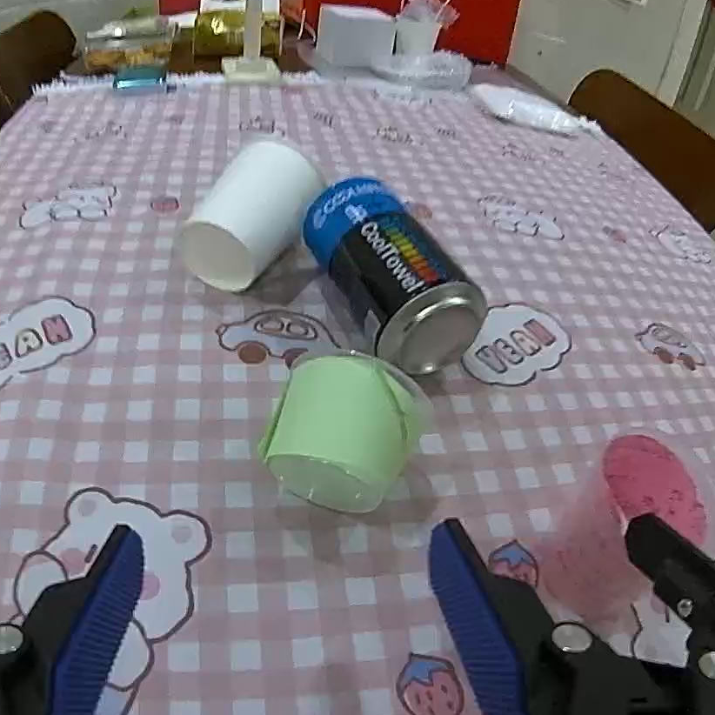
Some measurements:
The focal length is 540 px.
3.8 cm of clearance, enough for the green-lined cup at [341, 425]?
(A) Yes (B) No
=> B
Order the green-lined cup at [341, 425] and the white paper cup at [249, 225] by distance to the camera: which is closest?
(A) the white paper cup (B) the green-lined cup
=> B
Need depth of the blue-black can at [393, 270] from the camera.
(A) 50 cm (B) 25 cm (C) 100 cm
=> B
